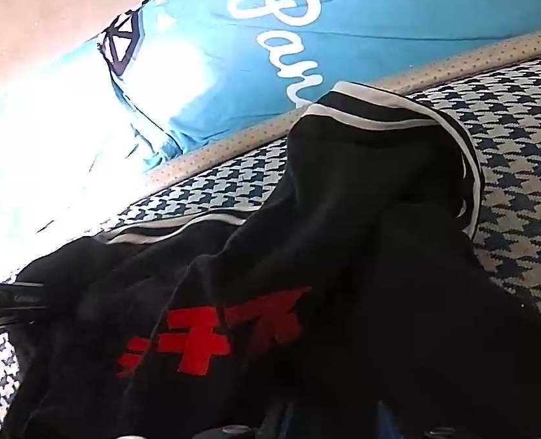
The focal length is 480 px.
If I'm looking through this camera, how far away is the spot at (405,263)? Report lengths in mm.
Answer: 198 mm
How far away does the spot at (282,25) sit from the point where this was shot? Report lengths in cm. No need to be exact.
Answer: 45 cm
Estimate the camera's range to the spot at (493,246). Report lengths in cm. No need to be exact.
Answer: 25 cm
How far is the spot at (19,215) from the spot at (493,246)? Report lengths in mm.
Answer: 522 mm
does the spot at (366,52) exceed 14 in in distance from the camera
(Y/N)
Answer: Y
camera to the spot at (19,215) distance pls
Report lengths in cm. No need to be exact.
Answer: 54 cm
